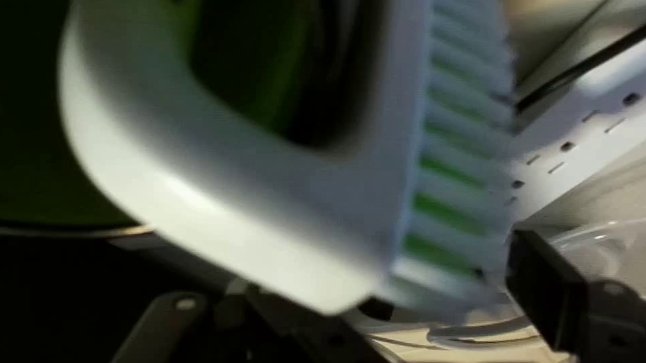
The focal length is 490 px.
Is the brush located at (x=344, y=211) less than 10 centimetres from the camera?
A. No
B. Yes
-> B.
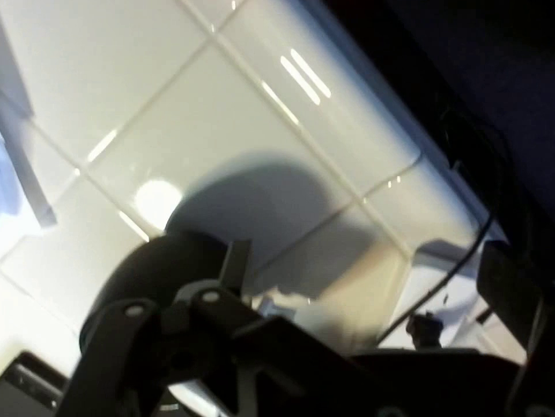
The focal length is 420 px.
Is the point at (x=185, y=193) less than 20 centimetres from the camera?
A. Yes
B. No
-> B.
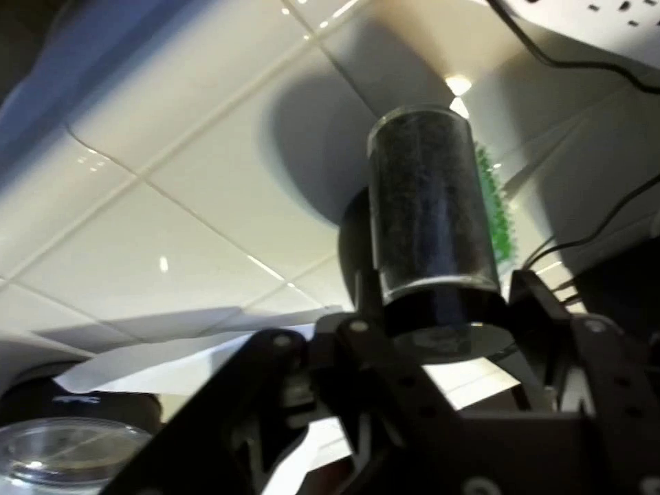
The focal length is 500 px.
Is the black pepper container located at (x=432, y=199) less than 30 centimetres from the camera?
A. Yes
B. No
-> A.
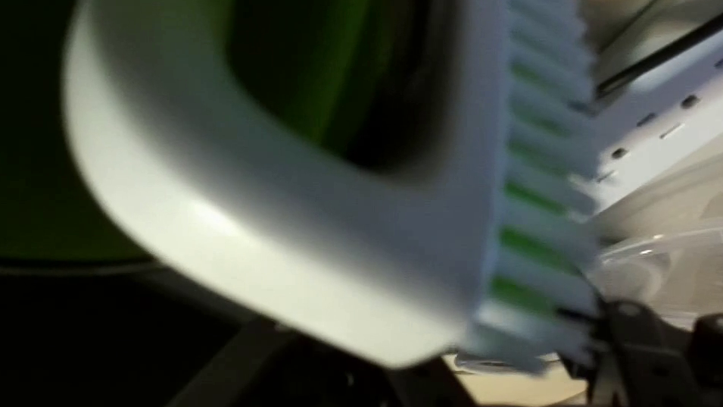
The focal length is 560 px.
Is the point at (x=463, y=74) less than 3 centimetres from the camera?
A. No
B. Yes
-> A.
